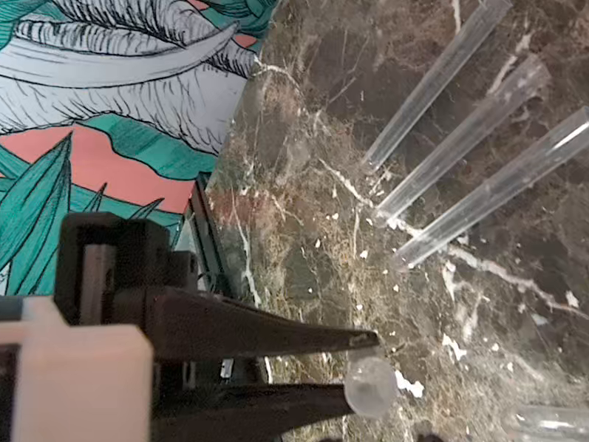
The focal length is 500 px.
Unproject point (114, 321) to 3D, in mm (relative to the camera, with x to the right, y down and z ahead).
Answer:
(-53, 28, 165)

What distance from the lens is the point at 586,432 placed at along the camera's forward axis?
19.8 centimetres

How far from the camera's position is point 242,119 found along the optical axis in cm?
65.0

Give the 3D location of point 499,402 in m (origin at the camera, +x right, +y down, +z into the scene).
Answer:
(0.103, 0.083, 0.240)

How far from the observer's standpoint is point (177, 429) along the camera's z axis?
0.160 metres

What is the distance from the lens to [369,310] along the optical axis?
13.62 inches

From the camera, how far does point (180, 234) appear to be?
787 millimetres

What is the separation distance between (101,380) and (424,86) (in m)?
0.284

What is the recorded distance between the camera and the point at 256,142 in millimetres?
592

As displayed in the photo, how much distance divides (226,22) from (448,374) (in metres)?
0.541

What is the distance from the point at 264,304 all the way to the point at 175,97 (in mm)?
337

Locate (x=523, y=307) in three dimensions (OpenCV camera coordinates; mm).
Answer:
(114, 40, 235)

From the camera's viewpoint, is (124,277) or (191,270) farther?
(191,270)

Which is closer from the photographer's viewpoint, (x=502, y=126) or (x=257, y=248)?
(x=502, y=126)

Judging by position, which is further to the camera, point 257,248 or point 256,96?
point 256,96

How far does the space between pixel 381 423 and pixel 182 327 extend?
196mm

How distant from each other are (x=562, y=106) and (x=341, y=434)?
9.75 inches

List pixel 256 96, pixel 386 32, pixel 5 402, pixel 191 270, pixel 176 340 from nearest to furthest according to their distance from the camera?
pixel 5 402, pixel 176 340, pixel 191 270, pixel 386 32, pixel 256 96

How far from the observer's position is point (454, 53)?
302mm

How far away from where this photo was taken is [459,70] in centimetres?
30.3

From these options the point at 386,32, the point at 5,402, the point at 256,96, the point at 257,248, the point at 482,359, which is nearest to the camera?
the point at 5,402

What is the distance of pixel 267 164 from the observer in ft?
1.815
